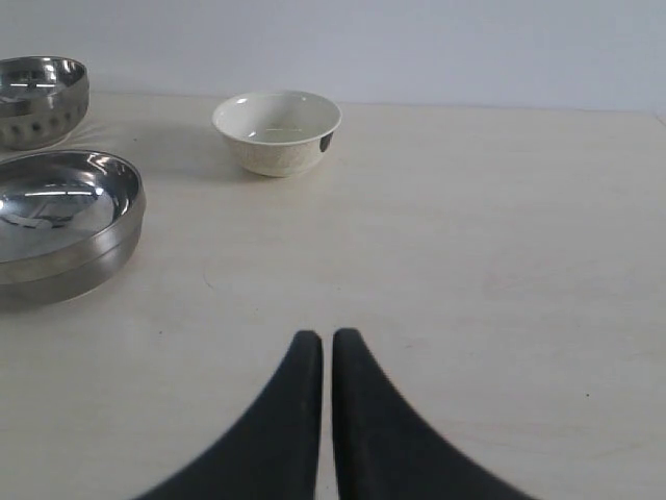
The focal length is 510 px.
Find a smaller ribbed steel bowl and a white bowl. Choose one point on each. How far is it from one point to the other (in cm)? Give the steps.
Smaller ribbed steel bowl: pixel (39, 99), depth ≈ 50.6 cm
White bowl: pixel (276, 131), depth ≈ 56.0 cm
Offset across the image ≈ 22.6 cm
Depth offset = 56.0 - 50.6 = 5.4 cm
Straight-line distance = sqrt(offset across the image^2 + depth offset^2) = sqrt(22.6^2 + 5.4^2) = 23.2 cm
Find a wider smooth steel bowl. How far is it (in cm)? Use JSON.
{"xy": [58, 221], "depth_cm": 40.6}
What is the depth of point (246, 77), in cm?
65.3
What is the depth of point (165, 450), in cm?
27.2
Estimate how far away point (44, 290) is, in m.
0.333
